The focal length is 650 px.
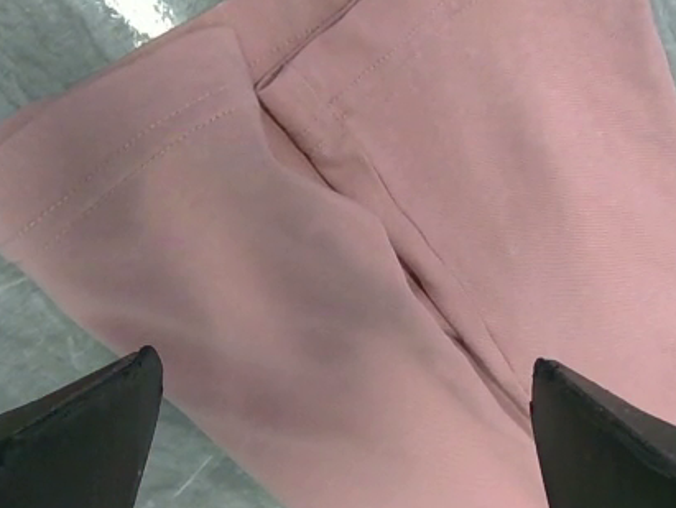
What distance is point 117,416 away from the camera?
125 millimetres

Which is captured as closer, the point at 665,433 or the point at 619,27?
the point at 665,433

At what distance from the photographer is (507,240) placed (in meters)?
0.26

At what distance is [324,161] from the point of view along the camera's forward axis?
0.724 ft

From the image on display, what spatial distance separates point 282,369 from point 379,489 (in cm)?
7.7

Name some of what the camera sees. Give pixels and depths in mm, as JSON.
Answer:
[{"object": "shirt", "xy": [388, 240], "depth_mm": 238}]

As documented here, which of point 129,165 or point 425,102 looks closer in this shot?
point 129,165

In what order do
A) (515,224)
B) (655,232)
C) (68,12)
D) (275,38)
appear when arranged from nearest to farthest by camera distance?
(68,12) → (275,38) → (515,224) → (655,232)

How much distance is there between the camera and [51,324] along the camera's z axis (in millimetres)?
204

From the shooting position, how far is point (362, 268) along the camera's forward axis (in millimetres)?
237

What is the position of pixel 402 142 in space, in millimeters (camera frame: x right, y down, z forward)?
(23, -39, 229)

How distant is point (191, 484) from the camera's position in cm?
23.7

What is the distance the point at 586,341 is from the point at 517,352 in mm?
38

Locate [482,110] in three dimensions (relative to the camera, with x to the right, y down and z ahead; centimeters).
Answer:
(5.3, -5.2, 23.7)

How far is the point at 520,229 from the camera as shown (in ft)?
0.85

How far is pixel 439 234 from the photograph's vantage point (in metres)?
0.24

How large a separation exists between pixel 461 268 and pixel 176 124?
12.0cm

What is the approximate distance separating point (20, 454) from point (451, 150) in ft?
0.60
